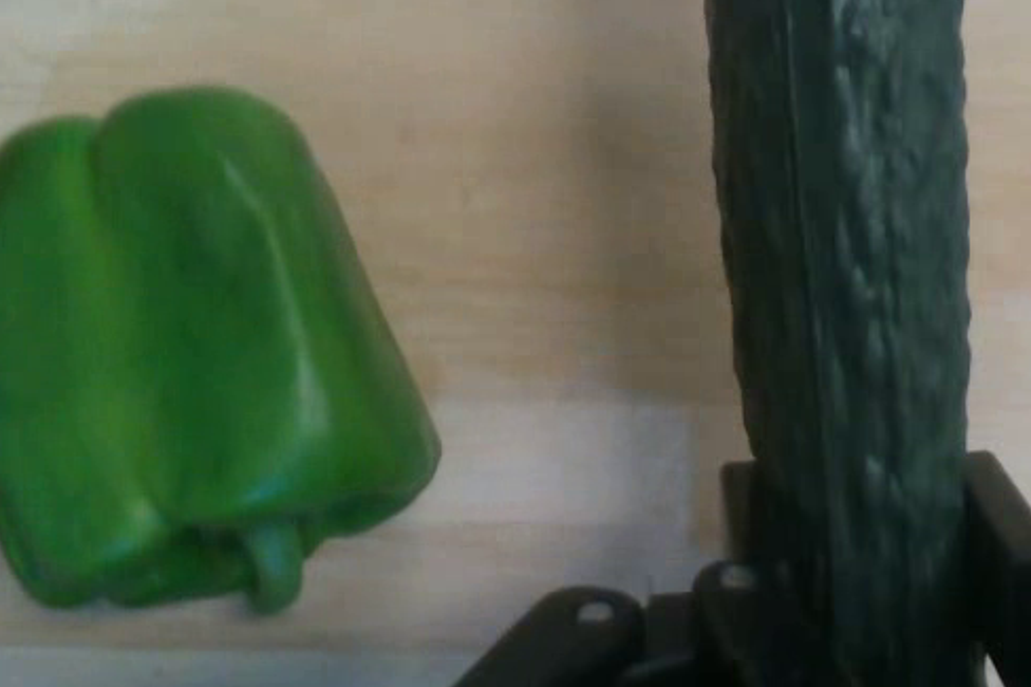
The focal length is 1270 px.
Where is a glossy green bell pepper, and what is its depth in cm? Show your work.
Position in the image: (178, 345)
Edges: (65, 118), (269, 614)
Apparent size = √((269 - 65)² + (614 - 118)²) = 536 px
Physical size ≈ 9.2 cm
Distance = focal length × physical size / apparent size = 1270 × 9.2 / 536 = 21.8 cm
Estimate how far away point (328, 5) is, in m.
0.26
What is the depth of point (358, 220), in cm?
25.8
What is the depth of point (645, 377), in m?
0.26
